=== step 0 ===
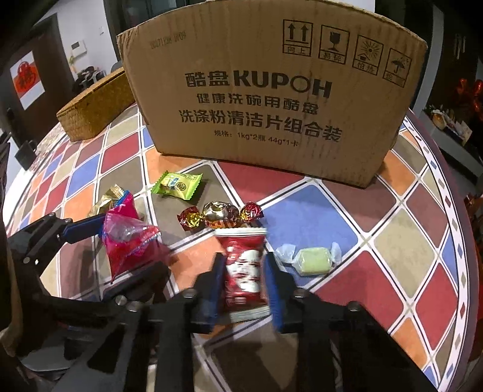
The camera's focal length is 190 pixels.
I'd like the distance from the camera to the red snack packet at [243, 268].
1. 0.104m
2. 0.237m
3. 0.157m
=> 1. 0.104m
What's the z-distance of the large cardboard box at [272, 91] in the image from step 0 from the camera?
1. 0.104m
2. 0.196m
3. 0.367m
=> 1. 0.104m
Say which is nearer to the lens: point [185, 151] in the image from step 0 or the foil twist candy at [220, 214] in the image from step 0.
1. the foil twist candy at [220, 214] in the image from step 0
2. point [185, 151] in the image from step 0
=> 1. the foil twist candy at [220, 214] in the image from step 0
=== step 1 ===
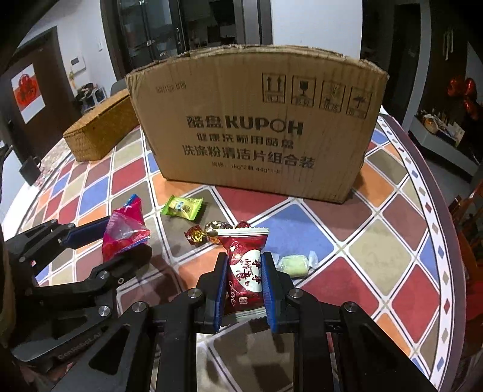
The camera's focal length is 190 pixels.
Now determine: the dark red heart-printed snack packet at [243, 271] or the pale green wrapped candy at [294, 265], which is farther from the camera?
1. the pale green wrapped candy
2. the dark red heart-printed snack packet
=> 1. the pale green wrapped candy
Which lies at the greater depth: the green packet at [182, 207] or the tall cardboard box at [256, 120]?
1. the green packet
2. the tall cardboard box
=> 1. the green packet
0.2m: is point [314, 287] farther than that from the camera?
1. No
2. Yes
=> 1. No
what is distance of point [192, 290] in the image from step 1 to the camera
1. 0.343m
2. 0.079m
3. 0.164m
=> 2. 0.079m
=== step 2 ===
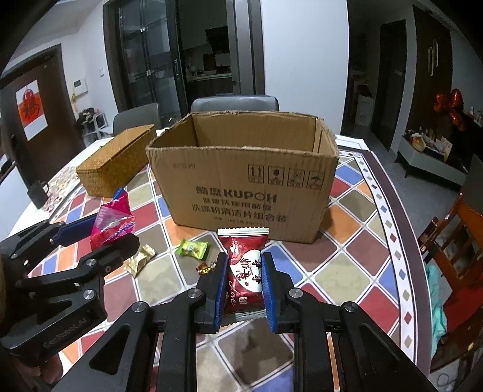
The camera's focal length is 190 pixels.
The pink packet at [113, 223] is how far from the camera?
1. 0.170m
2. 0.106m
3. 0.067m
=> 2. 0.106m
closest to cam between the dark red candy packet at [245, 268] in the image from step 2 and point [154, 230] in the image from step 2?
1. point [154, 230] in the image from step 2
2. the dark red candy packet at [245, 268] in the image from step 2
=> 2. the dark red candy packet at [245, 268] in the image from step 2
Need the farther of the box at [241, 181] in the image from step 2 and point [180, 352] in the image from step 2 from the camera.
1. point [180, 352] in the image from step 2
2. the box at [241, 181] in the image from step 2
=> 2. the box at [241, 181] in the image from step 2
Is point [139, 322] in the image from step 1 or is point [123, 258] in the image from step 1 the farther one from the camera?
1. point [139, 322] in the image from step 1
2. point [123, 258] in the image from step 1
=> 2. point [123, 258] in the image from step 1
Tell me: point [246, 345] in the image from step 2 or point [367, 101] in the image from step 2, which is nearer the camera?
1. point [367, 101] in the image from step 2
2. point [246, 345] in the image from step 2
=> 2. point [246, 345] in the image from step 2
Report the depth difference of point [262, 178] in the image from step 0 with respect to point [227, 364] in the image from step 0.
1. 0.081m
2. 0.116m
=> 1. 0.081m
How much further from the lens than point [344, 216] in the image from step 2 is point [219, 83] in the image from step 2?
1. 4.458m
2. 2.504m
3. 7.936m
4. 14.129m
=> 2. 2.504m
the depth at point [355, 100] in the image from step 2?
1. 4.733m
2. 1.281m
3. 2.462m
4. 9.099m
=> 3. 2.462m
